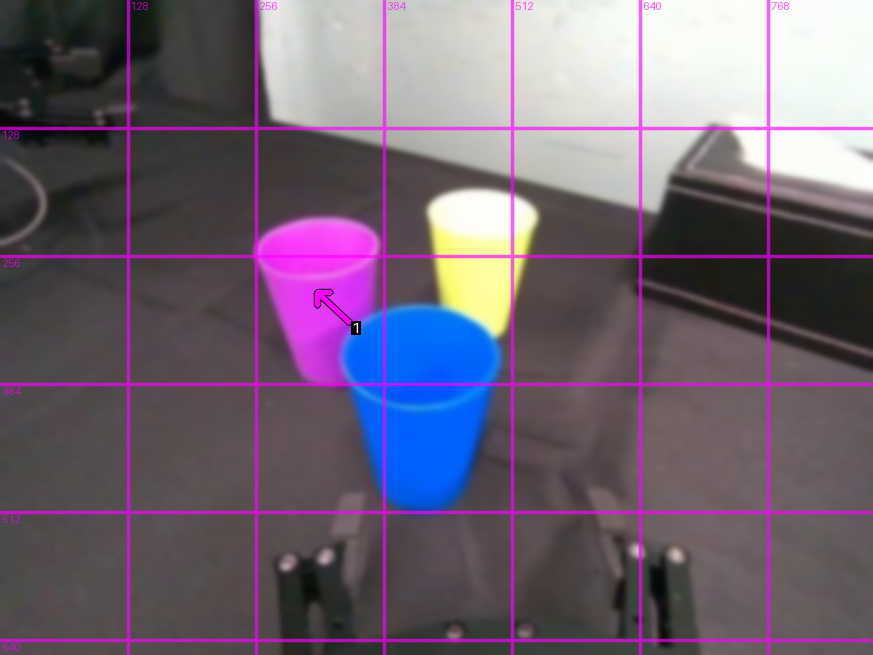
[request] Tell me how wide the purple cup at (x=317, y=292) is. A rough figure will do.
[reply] 5 cm
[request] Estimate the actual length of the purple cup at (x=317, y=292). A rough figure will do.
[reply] 10 cm
